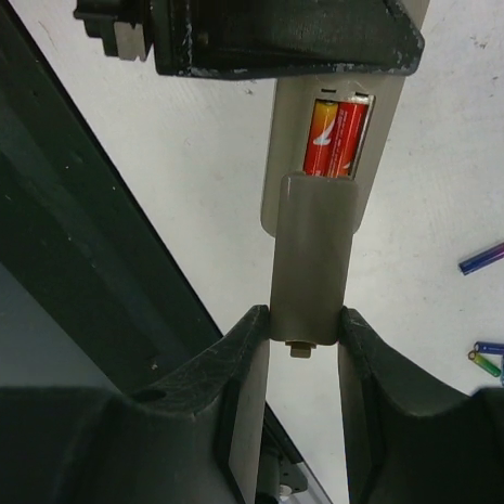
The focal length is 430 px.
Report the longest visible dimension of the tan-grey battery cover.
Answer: It's about 5.3 cm long.
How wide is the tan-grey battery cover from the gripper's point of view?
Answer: Looks like 2.4 cm.
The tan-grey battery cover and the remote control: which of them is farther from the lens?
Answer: The remote control, I'd say.
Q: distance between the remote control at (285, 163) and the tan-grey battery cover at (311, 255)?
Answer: 5.7 cm
